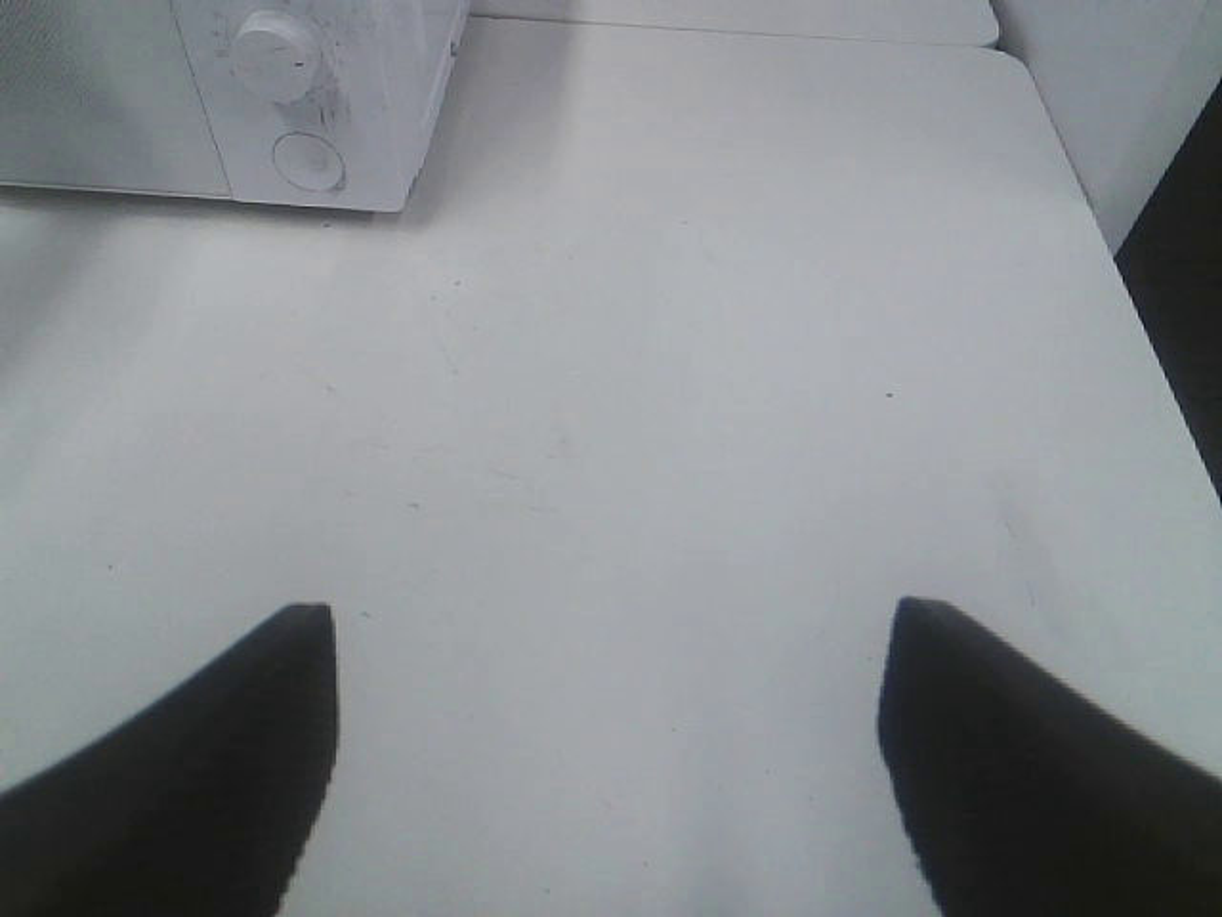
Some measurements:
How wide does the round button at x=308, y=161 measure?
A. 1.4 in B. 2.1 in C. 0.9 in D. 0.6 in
A.
